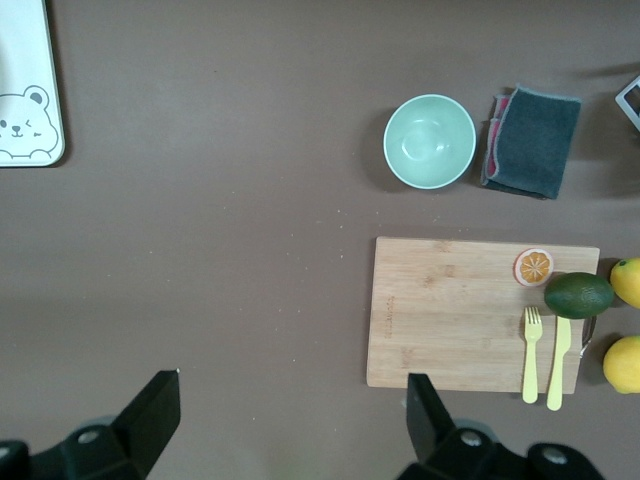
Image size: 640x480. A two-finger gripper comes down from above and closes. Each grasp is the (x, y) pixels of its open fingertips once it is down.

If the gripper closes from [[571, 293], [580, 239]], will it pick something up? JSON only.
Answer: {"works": false, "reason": "finger_hits_object"}

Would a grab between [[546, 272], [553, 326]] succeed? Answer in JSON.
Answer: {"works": false, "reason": "slips"}

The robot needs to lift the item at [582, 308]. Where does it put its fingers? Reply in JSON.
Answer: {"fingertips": [[561, 268], [573, 322]]}

